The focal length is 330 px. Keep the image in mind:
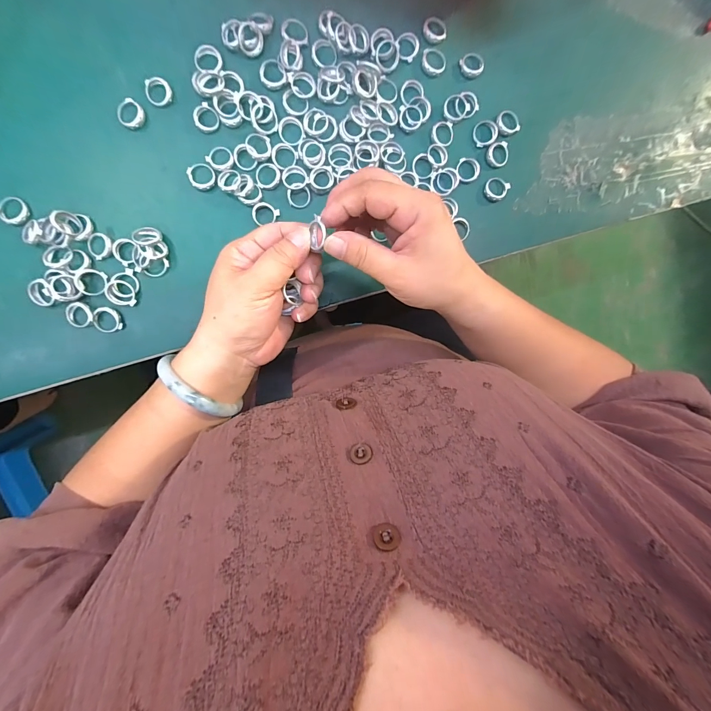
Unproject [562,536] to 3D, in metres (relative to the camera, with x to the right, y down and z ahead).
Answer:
(0.093, 0.081, 0.146)

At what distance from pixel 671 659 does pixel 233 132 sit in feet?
1.32

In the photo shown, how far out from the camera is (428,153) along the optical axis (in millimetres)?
289

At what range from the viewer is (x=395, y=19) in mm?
280

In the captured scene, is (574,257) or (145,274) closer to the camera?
(145,274)

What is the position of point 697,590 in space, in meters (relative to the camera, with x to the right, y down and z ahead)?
(0.133, 0.091, 0.127)

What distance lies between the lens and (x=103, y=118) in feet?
0.88

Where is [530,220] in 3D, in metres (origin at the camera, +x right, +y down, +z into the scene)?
(0.168, -0.129, 0.312)

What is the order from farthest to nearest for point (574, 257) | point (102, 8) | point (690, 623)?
point (574, 257) → point (102, 8) → point (690, 623)

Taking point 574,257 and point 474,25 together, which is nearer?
point 474,25

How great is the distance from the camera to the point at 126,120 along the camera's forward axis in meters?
0.27

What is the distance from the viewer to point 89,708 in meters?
0.12

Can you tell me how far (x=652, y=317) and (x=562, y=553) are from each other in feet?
4.58

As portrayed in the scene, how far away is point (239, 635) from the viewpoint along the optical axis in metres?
0.13

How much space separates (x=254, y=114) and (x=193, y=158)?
6.3 cm

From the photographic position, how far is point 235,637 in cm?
13.1

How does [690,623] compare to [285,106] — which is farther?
[285,106]

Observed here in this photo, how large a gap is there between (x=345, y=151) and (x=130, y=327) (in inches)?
9.55

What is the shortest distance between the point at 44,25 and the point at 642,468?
0.52 m

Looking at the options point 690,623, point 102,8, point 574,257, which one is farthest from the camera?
point 574,257

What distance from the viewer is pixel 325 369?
292mm

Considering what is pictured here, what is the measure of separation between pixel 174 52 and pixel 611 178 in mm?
404

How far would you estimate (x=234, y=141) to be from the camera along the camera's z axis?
0.908 feet
